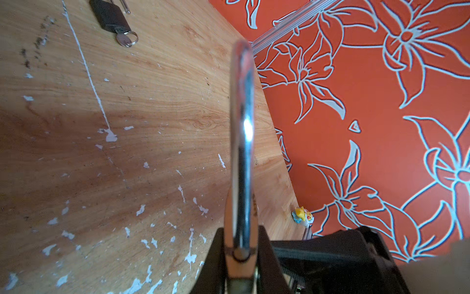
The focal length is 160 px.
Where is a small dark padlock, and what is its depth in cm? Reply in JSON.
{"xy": [108, 13], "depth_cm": 19.1}
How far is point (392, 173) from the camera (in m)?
0.53
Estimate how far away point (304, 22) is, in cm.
64.2
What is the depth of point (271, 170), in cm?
49.1
